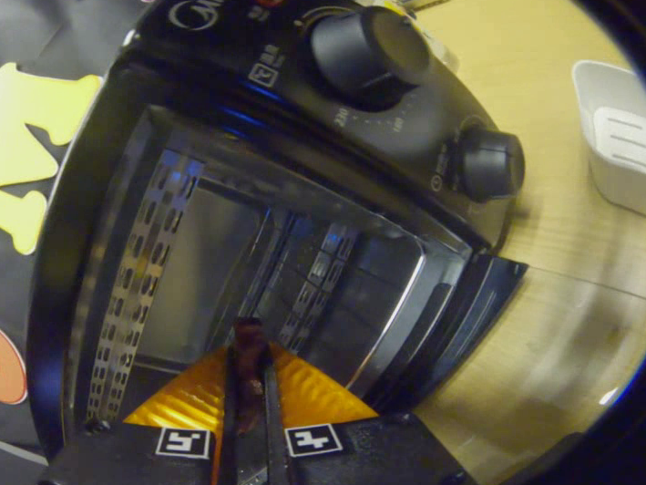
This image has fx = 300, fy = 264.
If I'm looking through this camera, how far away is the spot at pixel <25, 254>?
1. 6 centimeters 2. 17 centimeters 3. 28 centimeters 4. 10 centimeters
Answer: 3. 28 centimeters
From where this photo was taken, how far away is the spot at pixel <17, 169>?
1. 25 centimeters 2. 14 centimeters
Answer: 1. 25 centimeters
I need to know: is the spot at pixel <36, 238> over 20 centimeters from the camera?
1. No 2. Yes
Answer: 2. Yes
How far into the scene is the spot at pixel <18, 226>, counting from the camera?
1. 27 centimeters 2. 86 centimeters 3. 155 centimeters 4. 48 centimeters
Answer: 1. 27 centimeters
